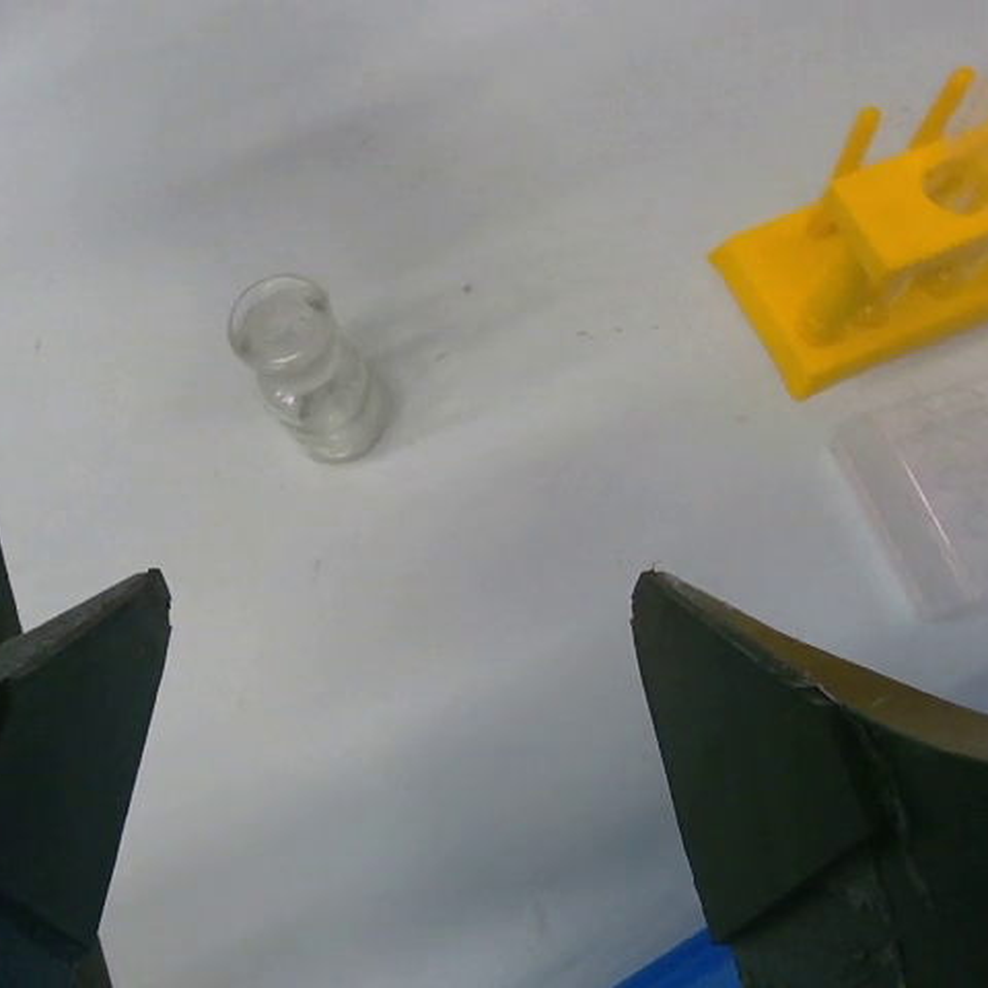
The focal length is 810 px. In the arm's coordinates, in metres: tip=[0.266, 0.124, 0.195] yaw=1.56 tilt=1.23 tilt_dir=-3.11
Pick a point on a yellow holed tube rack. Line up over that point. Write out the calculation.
Yellow holed tube rack: at (851, 283)
Going straight down, the gripper lands at: (462, 692)
Offset right in the picture ~ 0.150 m
Offset up in the picture ~ 0.135 m
Picture right, in the arm's axes = (cos(yaw), sin(yaw)) = (cos(1.56), sin(1.56)) = (0.011, 1.000)
Picture up, in the arm's axes = (-sin(yaw), cos(yaw)) = (-1.000, 0.011)
Move = offset right * picture right + offset up * picture up = 0.150 * (0.011, 1.000) + 0.135 * (-1.000, 0.011) = (-0.133, 0.151) m
New position = tip + move = (0.266, 0.124) + (-0.133, 0.151) = (0.133, 0.275) m
Distance to move = sqrt((-0.133)**2 + 0.151**2) = 0.201 m
Lined up already (within 0.02 m)? 0.201 >= 0.02, so no
